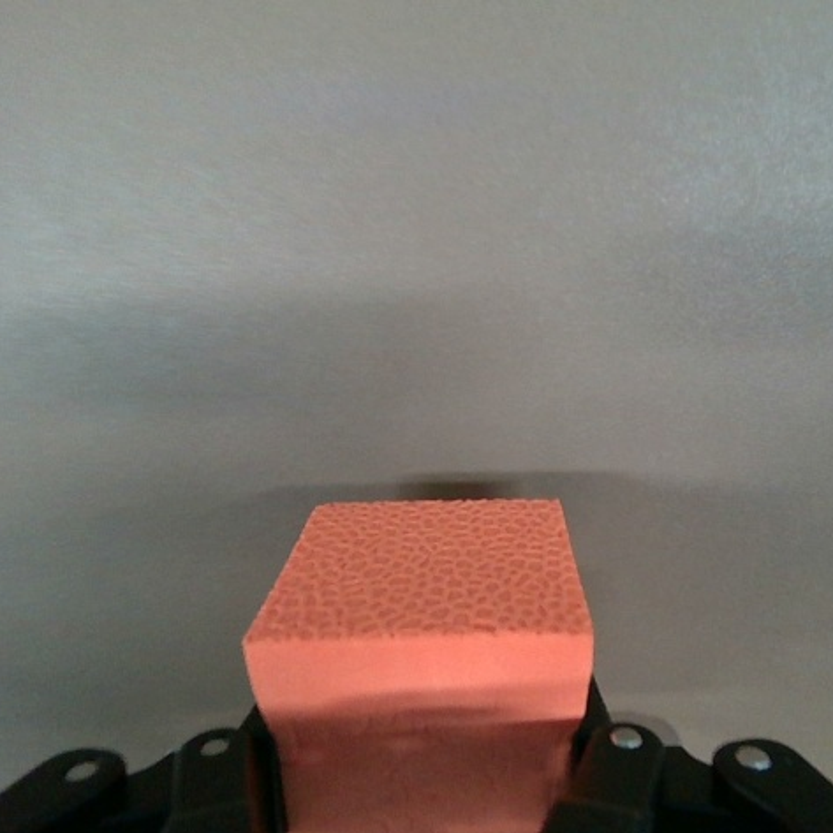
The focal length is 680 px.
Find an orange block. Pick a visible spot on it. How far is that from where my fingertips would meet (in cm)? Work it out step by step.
Where the fingertips would meet: at (438, 673), depth ~ 16.4 cm
Orange block: at (418, 643), depth ~ 11.9 cm
Forward = object depth - fingertip depth = 11.9 - 16.4 = -4.5 cm
Right of the fingertips ~ -0.1 cm
Down from the fingertips ~ -2.1 cm
Total distance = sqrt(forward**2 + right**2 + down**2) = sqrt((-4.5)**2 + (-0.1)**2 + (-2.1)**2) = 5.0 cm
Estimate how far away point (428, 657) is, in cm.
12.0
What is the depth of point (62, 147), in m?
0.17
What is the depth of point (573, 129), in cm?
17.1
